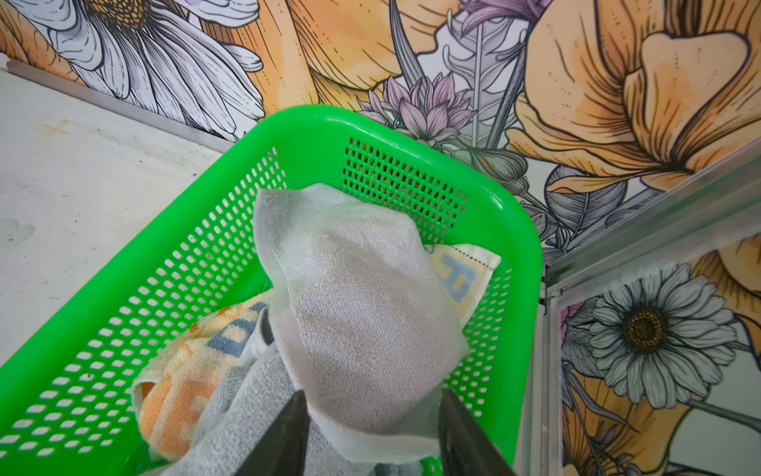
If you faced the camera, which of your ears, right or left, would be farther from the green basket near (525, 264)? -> right
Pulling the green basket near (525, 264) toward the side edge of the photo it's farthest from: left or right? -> left
